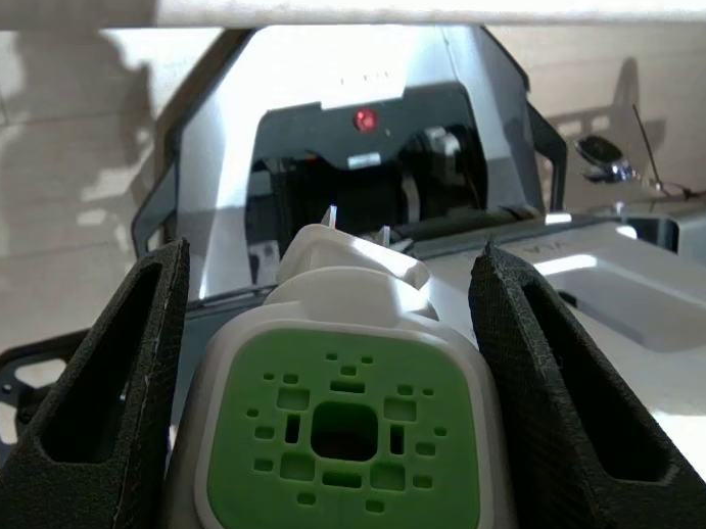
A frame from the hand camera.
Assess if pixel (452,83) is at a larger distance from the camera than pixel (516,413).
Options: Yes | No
Yes
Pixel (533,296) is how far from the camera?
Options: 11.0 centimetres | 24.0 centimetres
11.0 centimetres
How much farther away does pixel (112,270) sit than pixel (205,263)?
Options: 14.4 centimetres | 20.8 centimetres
14.4 centimetres
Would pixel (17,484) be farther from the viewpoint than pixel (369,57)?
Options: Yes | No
No
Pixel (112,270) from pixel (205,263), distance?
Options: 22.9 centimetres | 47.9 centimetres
22.9 centimetres
